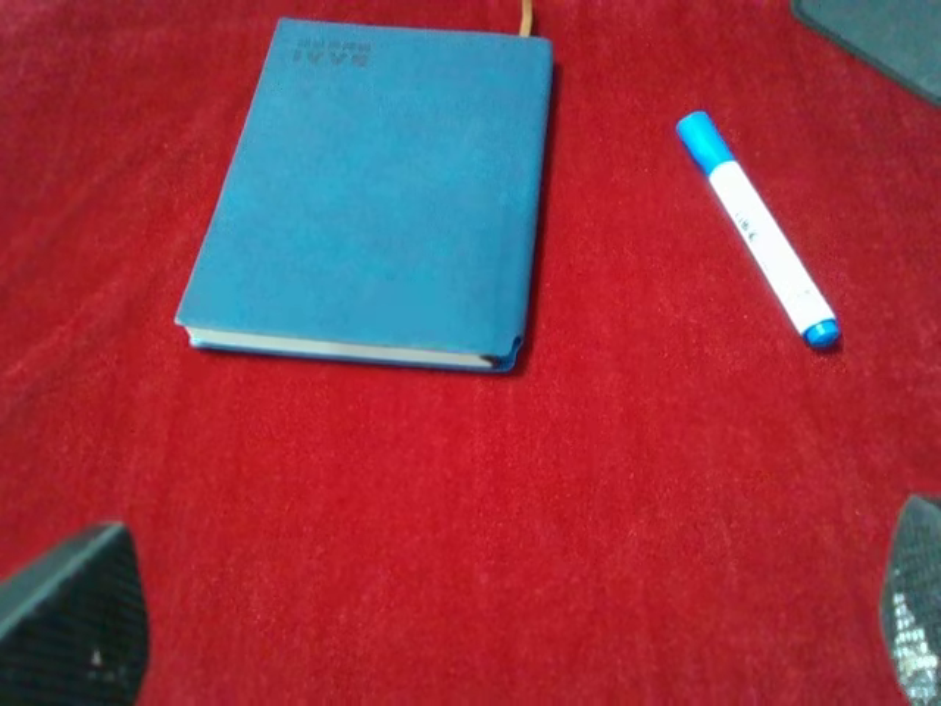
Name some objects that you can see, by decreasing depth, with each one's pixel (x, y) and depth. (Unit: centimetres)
- blue notebook: [378, 200]; 42.6 cm
- blue and white marker: [802, 300]; 39.3 cm

